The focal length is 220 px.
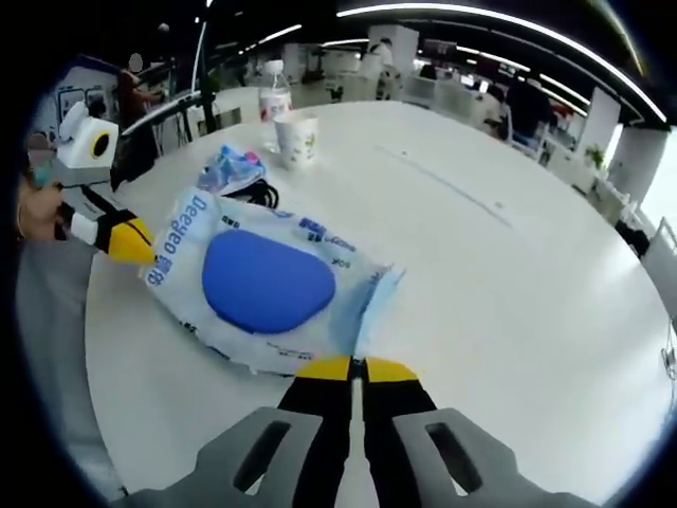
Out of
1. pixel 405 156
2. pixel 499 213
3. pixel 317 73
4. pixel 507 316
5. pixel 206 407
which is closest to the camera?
pixel 206 407

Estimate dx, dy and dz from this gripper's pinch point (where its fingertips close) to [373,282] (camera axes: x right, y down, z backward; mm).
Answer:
(5, -37, -43)

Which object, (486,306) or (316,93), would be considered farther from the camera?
(316,93)

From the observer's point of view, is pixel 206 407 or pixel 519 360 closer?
pixel 206 407

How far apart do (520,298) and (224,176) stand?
36.6 centimetres

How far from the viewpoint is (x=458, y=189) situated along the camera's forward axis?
312mm

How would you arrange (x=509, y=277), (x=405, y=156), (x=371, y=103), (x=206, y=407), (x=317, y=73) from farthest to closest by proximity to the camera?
(x=317, y=73) > (x=371, y=103) > (x=405, y=156) > (x=509, y=277) > (x=206, y=407)

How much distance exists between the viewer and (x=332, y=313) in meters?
0.154

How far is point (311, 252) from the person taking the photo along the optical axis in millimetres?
180

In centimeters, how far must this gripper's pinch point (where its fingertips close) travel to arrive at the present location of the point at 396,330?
4.2

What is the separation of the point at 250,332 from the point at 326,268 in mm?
75

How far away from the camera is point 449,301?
18.2 centimetres

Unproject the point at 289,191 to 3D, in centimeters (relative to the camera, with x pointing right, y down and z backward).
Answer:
(-8.3, -8.8, -27.9)

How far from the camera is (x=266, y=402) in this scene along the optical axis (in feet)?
0.395

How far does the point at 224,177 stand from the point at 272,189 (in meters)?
0.066

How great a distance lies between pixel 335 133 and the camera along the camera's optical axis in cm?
44.6

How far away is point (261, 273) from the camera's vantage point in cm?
15.9

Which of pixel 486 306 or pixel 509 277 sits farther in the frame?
pixel 509 277

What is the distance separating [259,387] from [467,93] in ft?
8.352

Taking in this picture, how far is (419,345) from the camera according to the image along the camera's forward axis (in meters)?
0.155

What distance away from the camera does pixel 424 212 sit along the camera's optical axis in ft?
0.864

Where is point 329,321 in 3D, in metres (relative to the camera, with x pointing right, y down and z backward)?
(-0.016, 0.044, -0.150)

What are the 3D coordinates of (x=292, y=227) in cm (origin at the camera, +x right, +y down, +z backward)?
(-5.0, -2.6, -18.3)

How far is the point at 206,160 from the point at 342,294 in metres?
0.428

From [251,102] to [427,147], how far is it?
188.8cm

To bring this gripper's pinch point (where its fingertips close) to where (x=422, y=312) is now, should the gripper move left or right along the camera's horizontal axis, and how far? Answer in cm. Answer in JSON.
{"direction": "right", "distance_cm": 4.6}

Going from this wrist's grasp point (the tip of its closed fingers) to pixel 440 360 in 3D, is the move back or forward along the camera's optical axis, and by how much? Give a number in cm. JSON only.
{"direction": "forward", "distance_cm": 1.9}
